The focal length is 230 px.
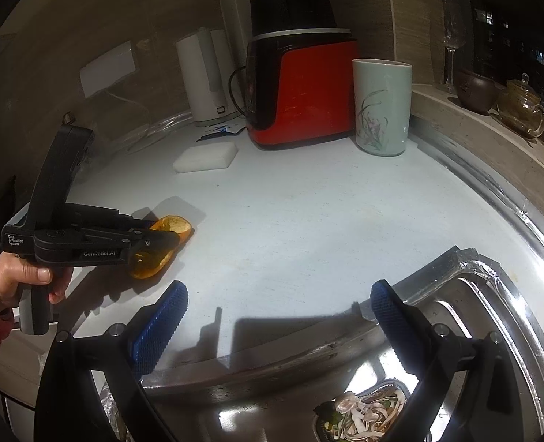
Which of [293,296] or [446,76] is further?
[446,76]

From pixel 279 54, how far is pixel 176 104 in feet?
1.576

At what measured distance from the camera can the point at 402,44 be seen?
0.244m

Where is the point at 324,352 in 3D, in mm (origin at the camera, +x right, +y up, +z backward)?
(36, -92, -136)

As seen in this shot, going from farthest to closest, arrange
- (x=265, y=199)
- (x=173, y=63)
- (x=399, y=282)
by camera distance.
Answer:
(x=173, y=63) > (x=265, y=199) > (x=399, y=282)

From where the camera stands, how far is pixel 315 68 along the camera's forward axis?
0.267 meters

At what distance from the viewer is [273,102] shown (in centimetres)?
29.7

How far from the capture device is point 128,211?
309 mm

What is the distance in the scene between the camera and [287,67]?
0.864 feet

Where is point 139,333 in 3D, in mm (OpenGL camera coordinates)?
(-50, -42, -66)

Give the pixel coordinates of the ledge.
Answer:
(507, 138)

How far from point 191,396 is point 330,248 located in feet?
0.573

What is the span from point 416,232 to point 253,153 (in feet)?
0.895

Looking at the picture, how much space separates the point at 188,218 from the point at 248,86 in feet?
0.790

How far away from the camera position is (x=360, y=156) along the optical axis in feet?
0.993

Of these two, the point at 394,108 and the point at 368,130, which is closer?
the point at 394,108

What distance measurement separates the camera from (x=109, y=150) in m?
0.523

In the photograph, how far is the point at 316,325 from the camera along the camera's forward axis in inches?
5.93
